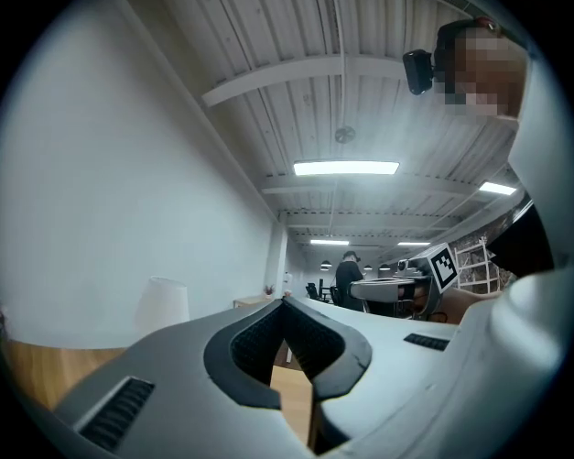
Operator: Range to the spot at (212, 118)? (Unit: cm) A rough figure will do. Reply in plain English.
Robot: The distance between the lens and the spot at (212, 118) is 112 cm.
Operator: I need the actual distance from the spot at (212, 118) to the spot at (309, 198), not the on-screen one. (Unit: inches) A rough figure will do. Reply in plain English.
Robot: The segment joining the spot at (212, 118) and the spot at (309, 198) has a length of 92 in.
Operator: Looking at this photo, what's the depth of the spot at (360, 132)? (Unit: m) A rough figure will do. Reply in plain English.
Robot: The distance from the camera to the spot at (360, 132) is 1.41 m.
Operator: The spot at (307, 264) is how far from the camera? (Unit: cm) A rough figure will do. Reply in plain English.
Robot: Along the camera's viewing axis, the spot at (307, 264) is 538 cm out.
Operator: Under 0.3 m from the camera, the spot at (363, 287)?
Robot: Yes.
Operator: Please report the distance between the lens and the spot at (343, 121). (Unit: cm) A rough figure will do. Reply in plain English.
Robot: The camera sees the spot at (343, 121) at a depth of 132 cm.
